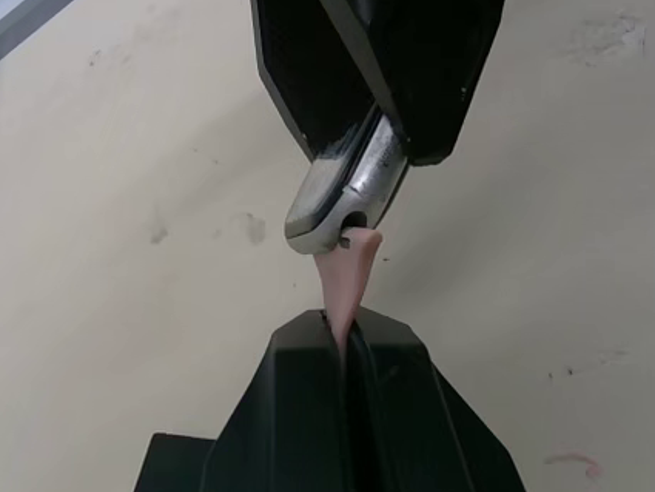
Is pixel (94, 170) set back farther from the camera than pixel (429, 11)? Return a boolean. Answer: true
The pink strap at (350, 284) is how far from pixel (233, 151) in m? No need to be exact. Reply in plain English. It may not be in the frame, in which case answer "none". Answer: The distance from pixel (233, 151) to the pink strap at (350, 284) is 0.20 m.
